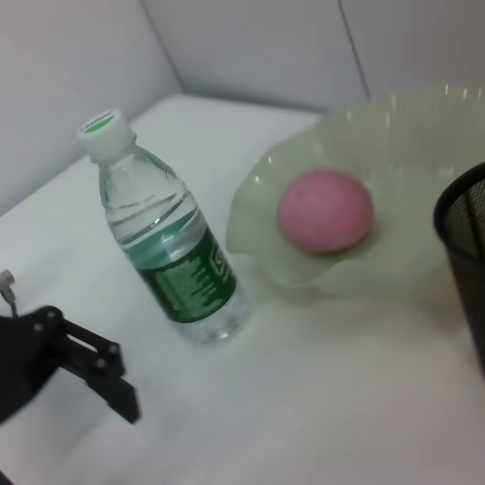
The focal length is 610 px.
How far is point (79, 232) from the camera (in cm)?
67.5
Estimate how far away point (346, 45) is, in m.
0.534
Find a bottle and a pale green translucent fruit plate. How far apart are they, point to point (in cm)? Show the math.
Bottle: at (160, 229), depth: about 37.9 cm
Pale green translucent fruit plate: at (407, 143), depth: about 47.1 cm
Difference across the image: about 20.0 cm
Depth difference = 47.1 - 37.9 = 9.2 cm
Distance = sqrt(difference across the image^2 + depth difference^2) = sqrt(20.0^2 + 9.2^2) = 22.0 cm
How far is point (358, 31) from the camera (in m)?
0.510
